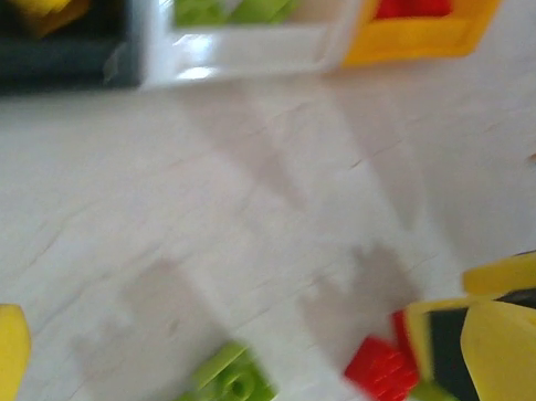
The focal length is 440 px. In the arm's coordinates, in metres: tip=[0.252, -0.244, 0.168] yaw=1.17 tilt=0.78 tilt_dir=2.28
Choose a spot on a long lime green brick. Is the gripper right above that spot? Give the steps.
Long lime green brick: at (231, 381)
Spot straight below the gripper: (127, 289)
Offset right in the picture ~ 0.051 m
Offset up in the picture ~ -0.045 m
Picture right, in the arm's axes = (cos(yaw), sin(yaw)) = (cos(1.17), sin(1.17)) = (0.390, 0.921)
Picture up, in the arm's axes = (-sin(yaw), cos(yaw)) = (-0.921, 0.390)
Move = offset right * picture right + offset up * picture up = 0.051 * (0.390, 0.921) + (-0.045) * (-0.921, 0.390) = (0.061, 0.029) m
Target = tip + move = (0.252, -0.244) + (0.061, 0.029) = (0.313, -0.215) m
Length of the move = sqrt(0.061**2 + 0.029**2) = 0.068 m
Lined up (within 0.02 m)? 0.068 >= 0.02, so no
